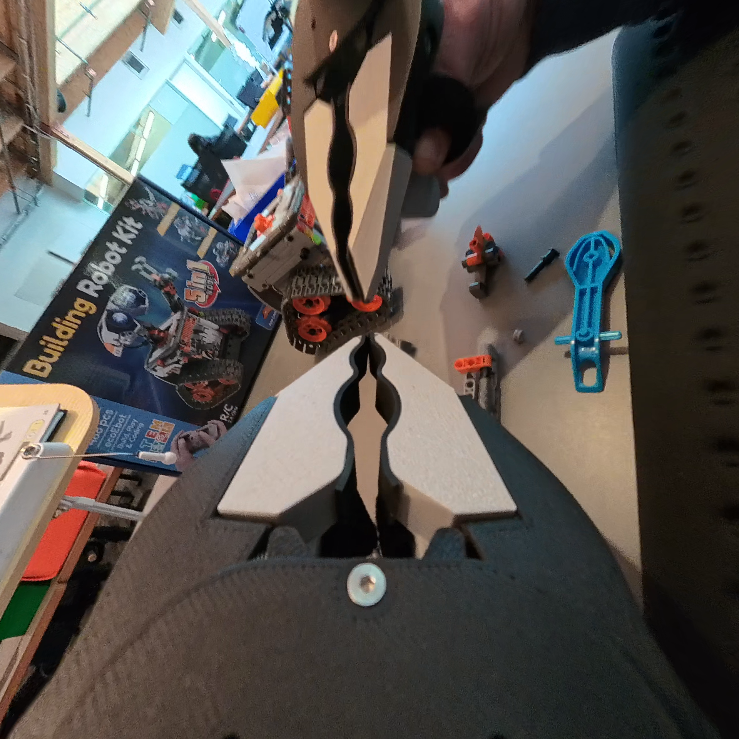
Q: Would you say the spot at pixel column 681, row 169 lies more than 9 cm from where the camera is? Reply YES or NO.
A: YES.
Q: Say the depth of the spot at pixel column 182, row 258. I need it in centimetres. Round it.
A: Estimated at 39 cm.
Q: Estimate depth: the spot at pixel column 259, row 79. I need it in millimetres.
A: The depth is 3991 mm.
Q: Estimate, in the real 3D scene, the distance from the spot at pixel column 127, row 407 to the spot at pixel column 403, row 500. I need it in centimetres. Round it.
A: 40 cm or so.
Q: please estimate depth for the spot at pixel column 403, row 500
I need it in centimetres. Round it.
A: Roughly 7 cm.
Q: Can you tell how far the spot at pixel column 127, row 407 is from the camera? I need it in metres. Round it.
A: Close to 0.35 m.
